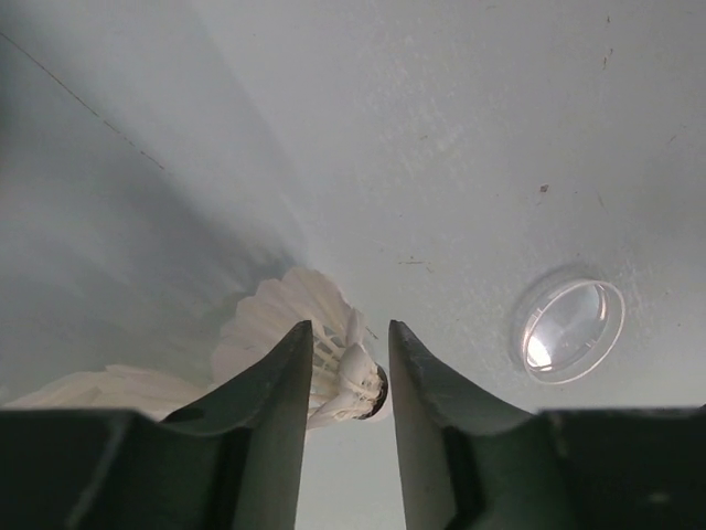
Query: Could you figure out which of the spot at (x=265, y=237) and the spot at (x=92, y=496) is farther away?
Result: The spot at (x=265, y=237).
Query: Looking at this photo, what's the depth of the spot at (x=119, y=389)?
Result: 17.0 centimeters.
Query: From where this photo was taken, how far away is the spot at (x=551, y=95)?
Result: 18.1 centimeters.
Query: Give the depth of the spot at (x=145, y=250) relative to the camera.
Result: 15.9 centimeters.
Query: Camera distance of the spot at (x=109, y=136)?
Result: 14.1 centimeters.
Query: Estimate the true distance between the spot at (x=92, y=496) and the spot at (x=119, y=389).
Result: 15.9 centimeters.
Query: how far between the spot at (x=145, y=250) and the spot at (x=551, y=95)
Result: 17.5 centimeters.
